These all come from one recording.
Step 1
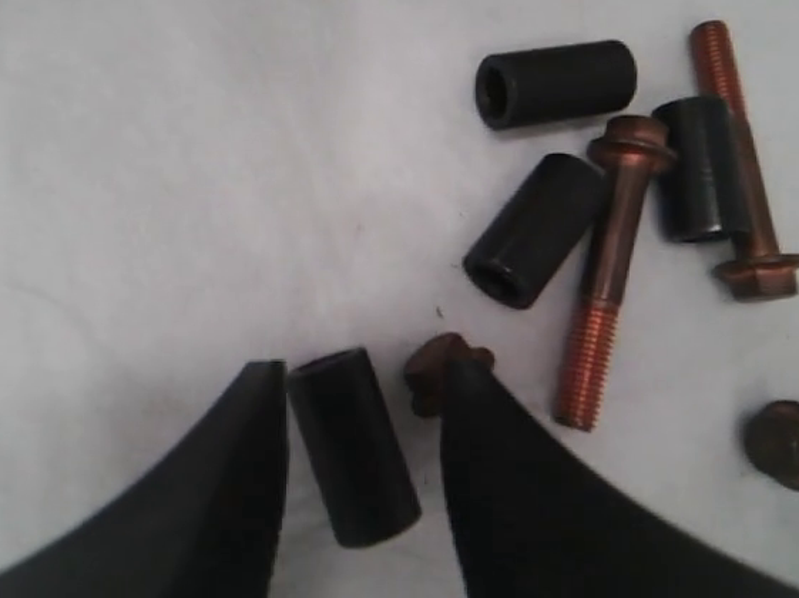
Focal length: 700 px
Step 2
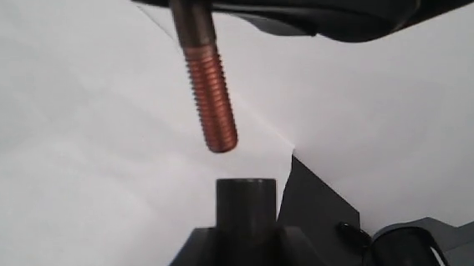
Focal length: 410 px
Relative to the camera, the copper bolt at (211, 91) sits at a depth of 0.12 metres.
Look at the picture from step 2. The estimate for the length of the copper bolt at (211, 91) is 0.04 metres.
